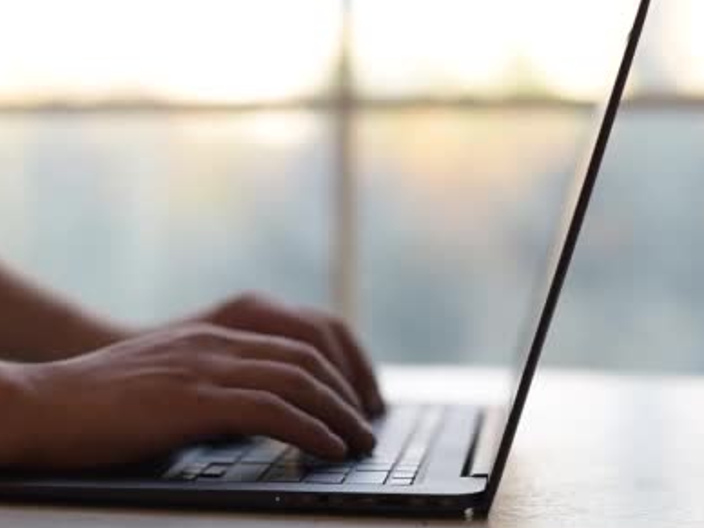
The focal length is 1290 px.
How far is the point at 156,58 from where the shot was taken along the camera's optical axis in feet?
7.47

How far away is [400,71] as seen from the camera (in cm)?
223

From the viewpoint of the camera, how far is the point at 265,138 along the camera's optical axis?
2.28 meters

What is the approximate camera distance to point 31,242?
2386 mm

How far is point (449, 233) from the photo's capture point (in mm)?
2306

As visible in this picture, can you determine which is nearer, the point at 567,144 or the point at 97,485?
the point at 97,485

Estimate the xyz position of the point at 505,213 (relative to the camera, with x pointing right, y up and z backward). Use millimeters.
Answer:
(269, 89, -2278)

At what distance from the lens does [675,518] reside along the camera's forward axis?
0.68 meters

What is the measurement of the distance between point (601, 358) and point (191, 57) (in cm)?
90

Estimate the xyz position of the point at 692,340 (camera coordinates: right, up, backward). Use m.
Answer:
(0.59, -0.13, -2.26)

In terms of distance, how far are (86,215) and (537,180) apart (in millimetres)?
824

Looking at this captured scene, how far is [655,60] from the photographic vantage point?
2.19 metres

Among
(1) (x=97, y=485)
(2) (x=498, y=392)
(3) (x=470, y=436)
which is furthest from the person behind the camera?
(2) (x=498, y=392)

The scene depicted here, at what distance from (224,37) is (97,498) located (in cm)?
168

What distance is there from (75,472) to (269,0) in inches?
64.6

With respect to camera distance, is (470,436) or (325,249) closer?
(470,436)

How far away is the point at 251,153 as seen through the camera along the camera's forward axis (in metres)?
2.30

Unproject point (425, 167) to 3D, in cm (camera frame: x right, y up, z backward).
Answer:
(13, 17, -227)

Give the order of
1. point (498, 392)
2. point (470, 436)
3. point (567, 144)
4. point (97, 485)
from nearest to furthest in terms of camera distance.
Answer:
point (97, 485) → point (470, 436) → point (498, 392) → point (567, 144)

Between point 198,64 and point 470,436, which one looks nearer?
point 470,436

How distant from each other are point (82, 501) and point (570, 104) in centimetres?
165

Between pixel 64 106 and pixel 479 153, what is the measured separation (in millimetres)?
751

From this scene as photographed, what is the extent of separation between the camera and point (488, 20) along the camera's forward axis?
2.19 m
